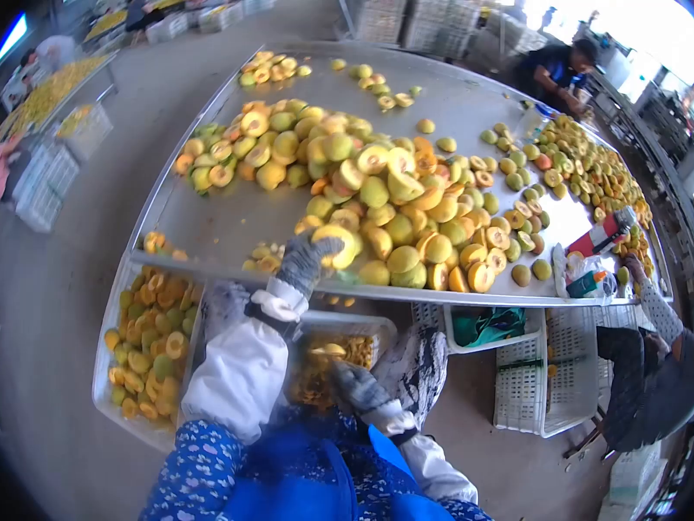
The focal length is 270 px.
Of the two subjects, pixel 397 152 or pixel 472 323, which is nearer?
pixel 397 152

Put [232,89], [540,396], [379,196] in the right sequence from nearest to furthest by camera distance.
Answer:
1. [379,196]
2. [540,396]
3. [232,89]

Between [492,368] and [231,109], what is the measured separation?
137.1 cm

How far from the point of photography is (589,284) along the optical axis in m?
0.496

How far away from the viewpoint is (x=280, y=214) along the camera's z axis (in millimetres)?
577

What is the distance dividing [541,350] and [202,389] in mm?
872

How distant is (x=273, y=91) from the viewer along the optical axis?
81.6 centimetres

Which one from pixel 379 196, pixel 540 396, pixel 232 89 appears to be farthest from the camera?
pixel 232 89

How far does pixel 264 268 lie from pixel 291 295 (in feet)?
0.585

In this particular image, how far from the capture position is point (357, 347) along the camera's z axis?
784mm

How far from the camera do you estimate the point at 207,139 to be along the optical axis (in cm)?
61.0

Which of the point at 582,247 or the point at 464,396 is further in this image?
the point at 464,396

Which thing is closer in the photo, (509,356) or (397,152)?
(397,152)

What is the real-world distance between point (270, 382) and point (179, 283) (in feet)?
1.747

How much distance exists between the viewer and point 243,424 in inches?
9.62

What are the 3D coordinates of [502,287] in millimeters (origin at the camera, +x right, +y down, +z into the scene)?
(377, 69, 569)

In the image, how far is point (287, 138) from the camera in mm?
560

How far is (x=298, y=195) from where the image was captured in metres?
0.608

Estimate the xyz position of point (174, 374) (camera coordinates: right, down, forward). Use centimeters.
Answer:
(-44.9, 29.7, 53.9)

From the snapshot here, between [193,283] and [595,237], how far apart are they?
1192 millimetres

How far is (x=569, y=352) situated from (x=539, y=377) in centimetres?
33.7

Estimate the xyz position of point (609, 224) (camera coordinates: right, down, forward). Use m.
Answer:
(0.734, -0.091, 0.468)

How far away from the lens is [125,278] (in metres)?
0.670
